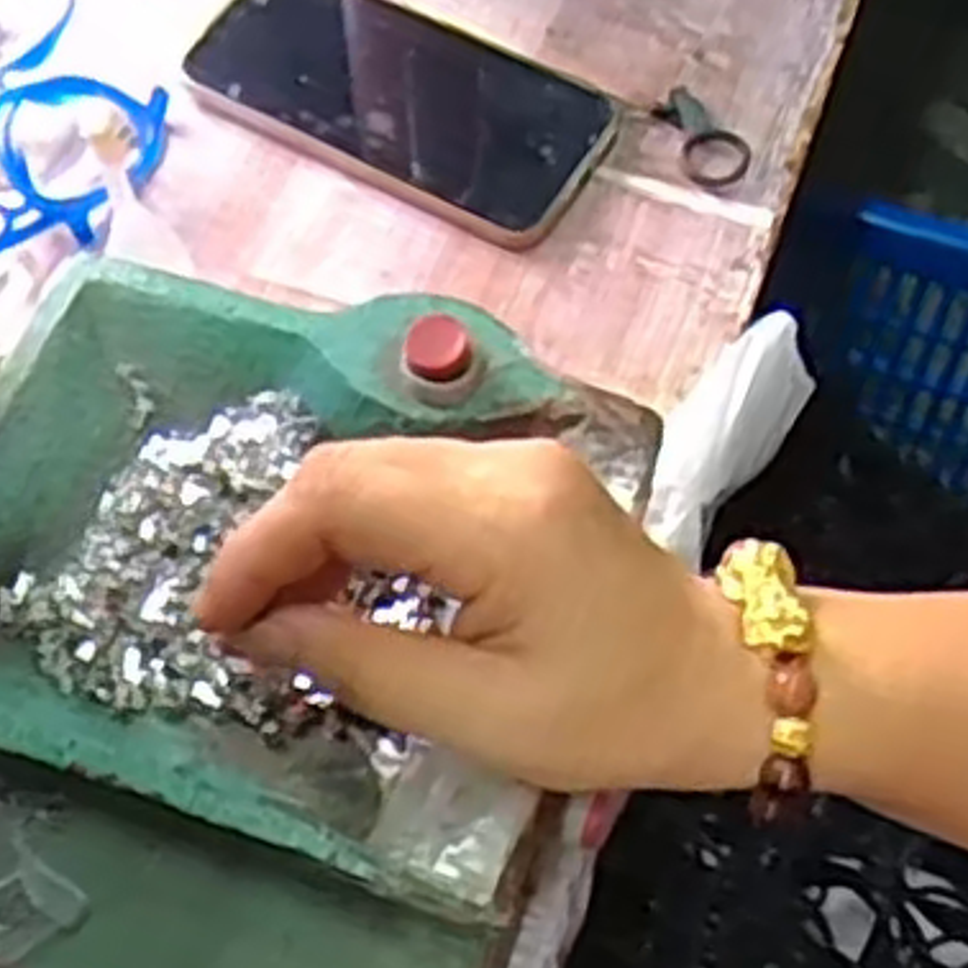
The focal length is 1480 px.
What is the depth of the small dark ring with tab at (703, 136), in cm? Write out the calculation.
Edges: (655, 103), (741, 180)
Actual size: about 4.3 cm
Size in pixels = sqrt((741 - 655)^2 + (180 - 103)^2) = 115 px
Depth = focal length * actual size / size in pixels = 1480 * 4.3 / 115 = 55.3 cm
